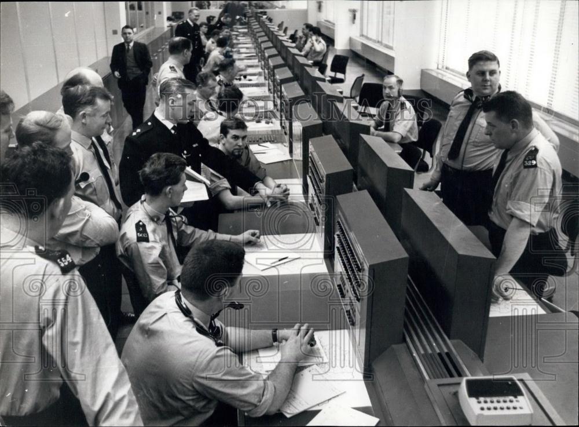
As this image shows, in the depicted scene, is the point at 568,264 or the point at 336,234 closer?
the point at 336,234

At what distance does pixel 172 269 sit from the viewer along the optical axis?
2.50 meters

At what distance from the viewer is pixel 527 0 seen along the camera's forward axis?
2.02 meters

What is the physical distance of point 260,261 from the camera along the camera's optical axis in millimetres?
2518

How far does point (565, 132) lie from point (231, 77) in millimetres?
4483

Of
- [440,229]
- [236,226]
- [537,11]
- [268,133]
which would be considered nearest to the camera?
[440,229]

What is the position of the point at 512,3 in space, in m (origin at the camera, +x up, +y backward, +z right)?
(0.86, -2.13, 0.91)

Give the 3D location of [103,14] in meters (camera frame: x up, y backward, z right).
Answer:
(2.89, -7.52, -2.69)

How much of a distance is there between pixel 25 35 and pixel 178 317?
13.6 feet

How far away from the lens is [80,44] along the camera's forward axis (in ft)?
21.0

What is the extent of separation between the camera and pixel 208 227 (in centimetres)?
330

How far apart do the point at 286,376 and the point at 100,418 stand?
552mm

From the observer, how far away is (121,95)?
7.52 metres

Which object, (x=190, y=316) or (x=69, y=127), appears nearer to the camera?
(x=190, y=316)

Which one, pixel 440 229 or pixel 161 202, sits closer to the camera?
pixel 440 229

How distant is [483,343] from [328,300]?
845 mm

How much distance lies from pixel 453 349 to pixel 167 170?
148 centimetres

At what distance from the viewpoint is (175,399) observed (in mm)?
1616

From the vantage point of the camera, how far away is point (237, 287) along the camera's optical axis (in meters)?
2.29

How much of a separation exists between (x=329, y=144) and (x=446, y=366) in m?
1.25

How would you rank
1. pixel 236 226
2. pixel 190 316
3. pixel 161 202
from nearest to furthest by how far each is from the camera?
pixel 190 316 → pixel 161 202 → pixel 236 226

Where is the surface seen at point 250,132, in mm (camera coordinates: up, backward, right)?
(749, -4828, -359)

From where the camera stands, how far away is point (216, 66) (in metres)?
6.11
